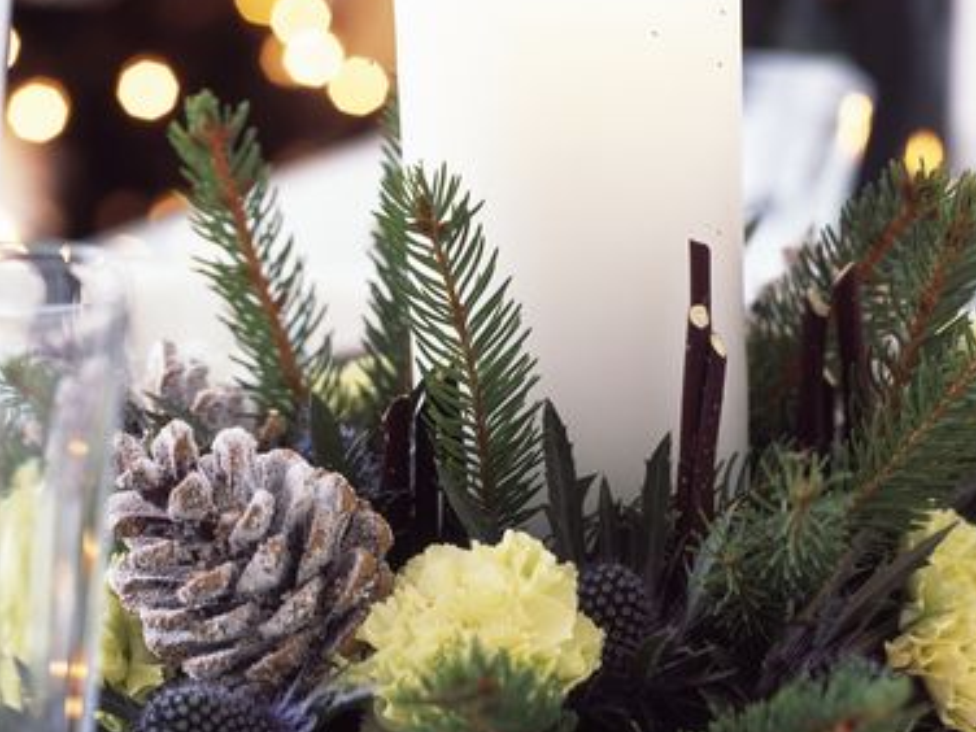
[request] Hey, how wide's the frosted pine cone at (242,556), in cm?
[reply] 5.7 centimetres
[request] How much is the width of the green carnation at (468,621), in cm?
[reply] 4.8 centimetres
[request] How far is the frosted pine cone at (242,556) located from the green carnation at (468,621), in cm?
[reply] 5.2 centimetres
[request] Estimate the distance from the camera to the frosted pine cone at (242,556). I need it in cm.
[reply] 67.9 centimetres
